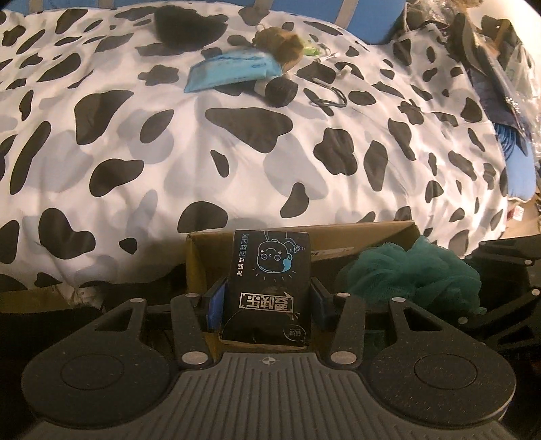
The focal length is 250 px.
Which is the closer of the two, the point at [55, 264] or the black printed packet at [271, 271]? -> black printed packet at [271, 271]
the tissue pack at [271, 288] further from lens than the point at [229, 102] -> No.
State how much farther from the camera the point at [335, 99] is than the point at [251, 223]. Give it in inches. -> 3.9
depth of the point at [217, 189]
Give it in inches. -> 9.7
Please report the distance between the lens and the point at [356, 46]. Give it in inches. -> 18.2
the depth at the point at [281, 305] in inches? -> 5.1
